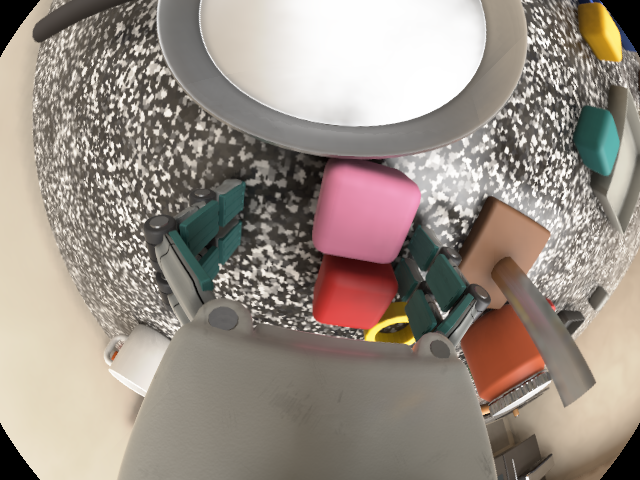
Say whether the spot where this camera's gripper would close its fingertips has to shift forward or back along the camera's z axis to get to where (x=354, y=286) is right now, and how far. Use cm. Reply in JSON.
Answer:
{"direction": "back", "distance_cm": 2.6}

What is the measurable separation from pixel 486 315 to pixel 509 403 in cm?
10.4

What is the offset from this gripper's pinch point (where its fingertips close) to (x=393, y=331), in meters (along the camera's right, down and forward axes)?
(0.071, 0.099, 0.057)

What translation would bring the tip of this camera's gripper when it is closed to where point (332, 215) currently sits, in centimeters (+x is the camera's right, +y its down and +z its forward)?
(0.2, -0.6, -4.9)

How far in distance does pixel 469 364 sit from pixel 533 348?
0.080 meters

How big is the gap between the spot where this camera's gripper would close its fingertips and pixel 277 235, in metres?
0.033

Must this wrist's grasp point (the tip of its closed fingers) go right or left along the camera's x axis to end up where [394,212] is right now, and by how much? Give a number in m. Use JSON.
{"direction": "right", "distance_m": 0.030}

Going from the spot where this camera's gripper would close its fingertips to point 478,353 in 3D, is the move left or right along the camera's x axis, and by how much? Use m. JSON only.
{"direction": "right", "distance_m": 0.166}

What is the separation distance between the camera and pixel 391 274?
13.2 cm

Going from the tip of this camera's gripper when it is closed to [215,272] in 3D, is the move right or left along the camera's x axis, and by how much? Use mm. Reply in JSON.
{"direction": "left", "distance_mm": 64}

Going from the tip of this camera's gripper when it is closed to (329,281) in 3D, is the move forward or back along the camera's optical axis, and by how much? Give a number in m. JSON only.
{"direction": "back", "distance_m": 0.025}

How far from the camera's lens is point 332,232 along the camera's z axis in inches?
4.10

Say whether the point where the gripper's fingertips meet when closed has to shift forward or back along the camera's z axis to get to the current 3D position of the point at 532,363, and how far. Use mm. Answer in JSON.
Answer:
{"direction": "back", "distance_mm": 31}

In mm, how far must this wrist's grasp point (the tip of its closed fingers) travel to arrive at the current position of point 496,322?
209

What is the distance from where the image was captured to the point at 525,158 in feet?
0.354

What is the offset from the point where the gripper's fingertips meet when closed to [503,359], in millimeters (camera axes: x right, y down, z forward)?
(176, 122, -7)

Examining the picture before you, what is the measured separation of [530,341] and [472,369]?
0.073m

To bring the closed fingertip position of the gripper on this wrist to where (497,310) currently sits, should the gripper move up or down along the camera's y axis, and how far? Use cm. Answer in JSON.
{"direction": "down", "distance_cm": 8.3}

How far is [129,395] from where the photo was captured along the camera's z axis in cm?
39.3

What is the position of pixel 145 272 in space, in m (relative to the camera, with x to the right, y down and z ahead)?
(-0.181, 0.034, 0.179)
